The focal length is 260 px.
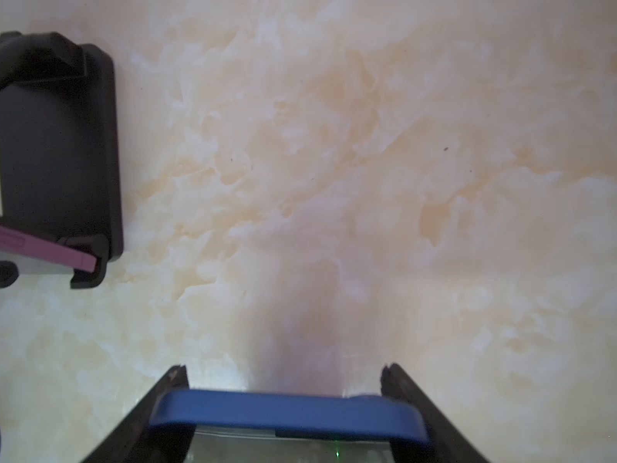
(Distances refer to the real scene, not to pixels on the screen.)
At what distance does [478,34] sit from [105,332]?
259mm

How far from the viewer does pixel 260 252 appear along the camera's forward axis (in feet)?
0.477

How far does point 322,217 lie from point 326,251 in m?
0.018

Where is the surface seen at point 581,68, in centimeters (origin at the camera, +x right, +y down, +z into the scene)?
(13.2, -7.5, 14.2)

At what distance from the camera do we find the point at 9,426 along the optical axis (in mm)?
151

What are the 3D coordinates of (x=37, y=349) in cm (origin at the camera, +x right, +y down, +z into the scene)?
(-17.4, 7.1, 14.8)

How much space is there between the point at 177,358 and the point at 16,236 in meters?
0.098

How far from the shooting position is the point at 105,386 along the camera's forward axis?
14.9cm

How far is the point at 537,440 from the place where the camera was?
6.00 inches

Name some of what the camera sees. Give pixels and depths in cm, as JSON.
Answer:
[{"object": "blue-cased phone", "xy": [285, 408], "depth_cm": 6.2}, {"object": "black folding stand", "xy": [54, 140], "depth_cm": 13.3}]

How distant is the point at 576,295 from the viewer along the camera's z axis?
14.8 cm

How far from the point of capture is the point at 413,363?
0.150 metres

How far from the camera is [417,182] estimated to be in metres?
0.144

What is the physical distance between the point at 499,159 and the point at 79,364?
26.7cm

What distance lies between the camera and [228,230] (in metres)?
0.145
